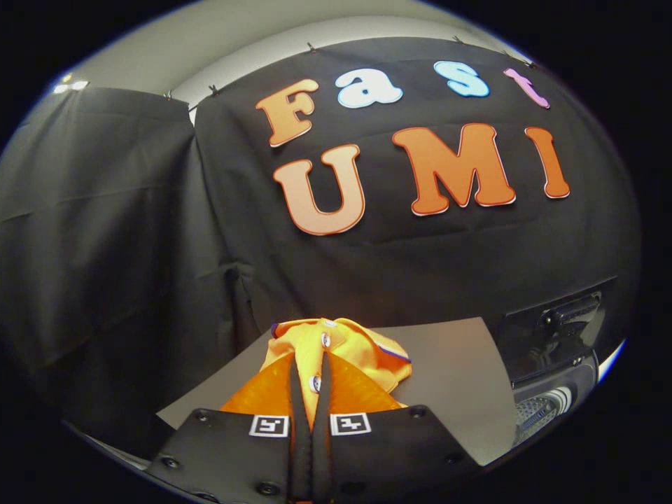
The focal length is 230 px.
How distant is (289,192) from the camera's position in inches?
29.59

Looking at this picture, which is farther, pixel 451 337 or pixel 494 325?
pixel 494 325

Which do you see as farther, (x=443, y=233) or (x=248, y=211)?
(x=248, y=211)

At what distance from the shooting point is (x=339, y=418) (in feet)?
0.197

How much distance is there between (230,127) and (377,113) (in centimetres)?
58.7

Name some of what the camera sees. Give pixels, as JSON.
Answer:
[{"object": "washing machine", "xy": [549, 392]}, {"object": "orange garment", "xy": [346, 351]}]

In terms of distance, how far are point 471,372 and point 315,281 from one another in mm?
666

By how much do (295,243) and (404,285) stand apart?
1.375 ft

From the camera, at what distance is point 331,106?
25.57 inches

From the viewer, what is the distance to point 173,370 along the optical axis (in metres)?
0.494

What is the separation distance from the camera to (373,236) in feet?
2.381

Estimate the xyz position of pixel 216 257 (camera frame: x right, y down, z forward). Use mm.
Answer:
(-414, 20, 708)

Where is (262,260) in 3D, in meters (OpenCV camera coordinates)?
(-0.277, 0.034, 0.817)

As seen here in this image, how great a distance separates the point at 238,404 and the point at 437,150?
31.13 inches

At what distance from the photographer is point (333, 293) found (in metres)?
0.816

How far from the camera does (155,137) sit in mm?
509

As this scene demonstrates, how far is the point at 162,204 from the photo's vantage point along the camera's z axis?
54.7 centimetres

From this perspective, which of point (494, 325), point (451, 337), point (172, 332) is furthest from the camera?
point (494, 325)
